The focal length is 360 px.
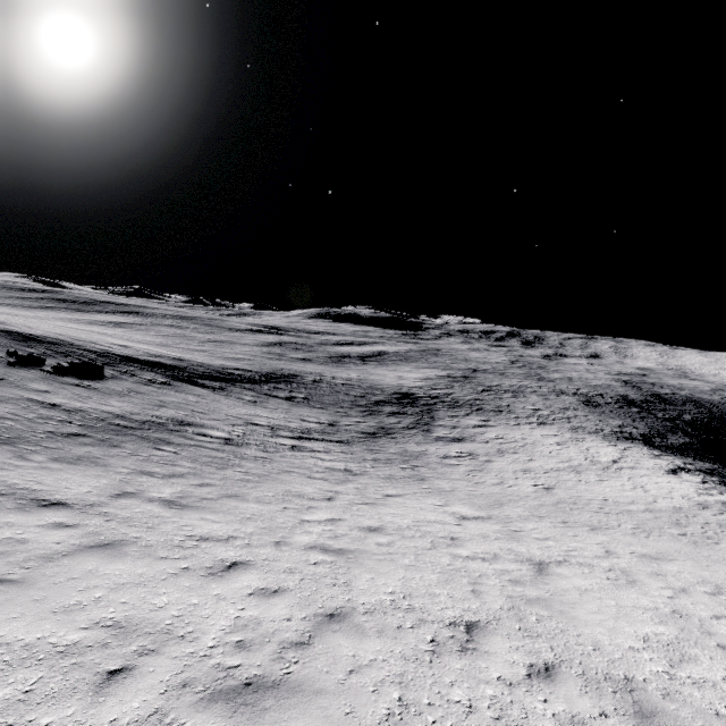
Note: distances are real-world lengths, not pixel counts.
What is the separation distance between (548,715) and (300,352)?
61568 millimetres

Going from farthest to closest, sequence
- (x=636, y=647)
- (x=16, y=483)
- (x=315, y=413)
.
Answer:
(x=315, y=413)
(x=16, y=483)
(x=636, y=647)

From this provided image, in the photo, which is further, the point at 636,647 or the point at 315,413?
the point at 315,413

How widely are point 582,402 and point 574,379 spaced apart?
16.6 metres

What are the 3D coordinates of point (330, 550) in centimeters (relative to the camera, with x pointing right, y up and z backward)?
(-70, -409, -791)

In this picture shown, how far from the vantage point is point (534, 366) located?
73.4 m

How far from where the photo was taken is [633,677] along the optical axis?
521 centimetres

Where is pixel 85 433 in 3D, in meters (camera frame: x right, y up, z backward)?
(-9.55, -2.44, -12.50)

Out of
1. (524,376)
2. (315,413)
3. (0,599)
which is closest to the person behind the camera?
(0,599)

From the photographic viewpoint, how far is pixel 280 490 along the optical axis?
11.8 m

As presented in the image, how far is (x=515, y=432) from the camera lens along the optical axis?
1160 inches

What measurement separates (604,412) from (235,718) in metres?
48.0

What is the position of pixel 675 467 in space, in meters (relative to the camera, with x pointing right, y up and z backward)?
(20.04, -6.73, -23.28)

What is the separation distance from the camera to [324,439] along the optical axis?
21.6 meters

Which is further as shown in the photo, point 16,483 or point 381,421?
point 381,421

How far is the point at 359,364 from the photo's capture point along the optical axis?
5991 centimetres

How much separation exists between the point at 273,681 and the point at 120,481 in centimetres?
764

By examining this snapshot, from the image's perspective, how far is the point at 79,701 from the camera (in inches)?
134

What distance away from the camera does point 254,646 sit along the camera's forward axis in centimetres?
457

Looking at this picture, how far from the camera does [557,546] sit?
1046cm

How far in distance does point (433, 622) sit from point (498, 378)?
56.0m

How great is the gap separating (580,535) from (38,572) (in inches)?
529

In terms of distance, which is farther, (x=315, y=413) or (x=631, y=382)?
(x=631, y=382)
